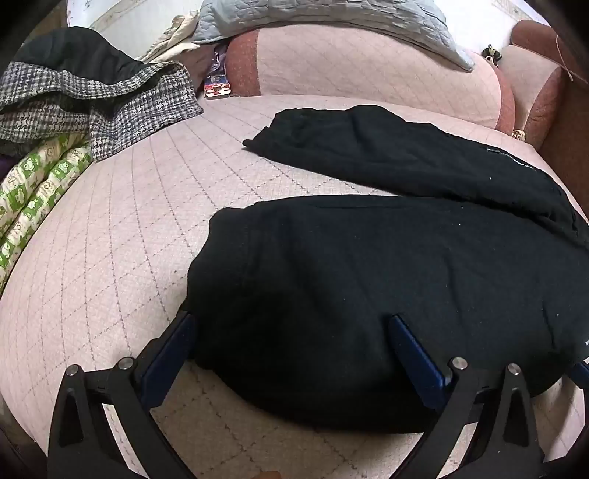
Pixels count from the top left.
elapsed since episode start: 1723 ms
What's the camera's distance to the point at 472,233?
Roughly 15.5 cm.
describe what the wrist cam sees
A dark garment lies spread on a quilted sofa in front of the gripper fingers, with cushions and other fabrics around the edges.
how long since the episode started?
1723 ms
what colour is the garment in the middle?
It's black.
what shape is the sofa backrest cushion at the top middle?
It's a wide, roughly rectangular cushion with rounded ends.
